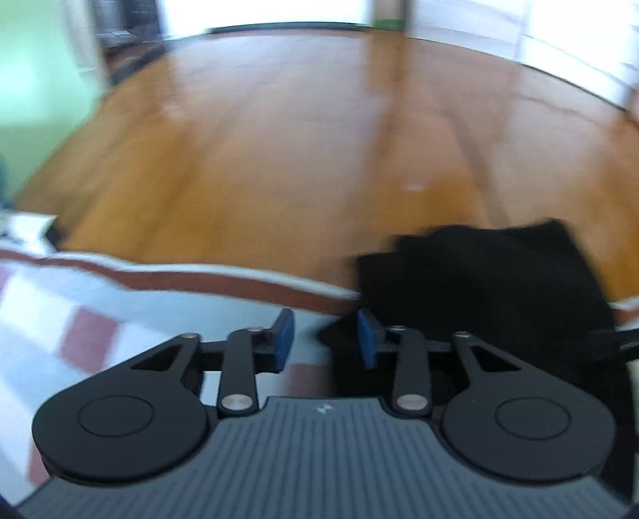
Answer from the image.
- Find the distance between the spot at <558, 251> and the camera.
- 20.5 cm
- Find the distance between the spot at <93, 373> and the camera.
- 15.9 cm
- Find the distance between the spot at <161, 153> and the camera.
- 32.2 cm
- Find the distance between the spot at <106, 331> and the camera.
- 17.9 cm
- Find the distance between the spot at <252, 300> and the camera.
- 19.9 cm
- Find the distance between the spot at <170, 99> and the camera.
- 44.1 cm
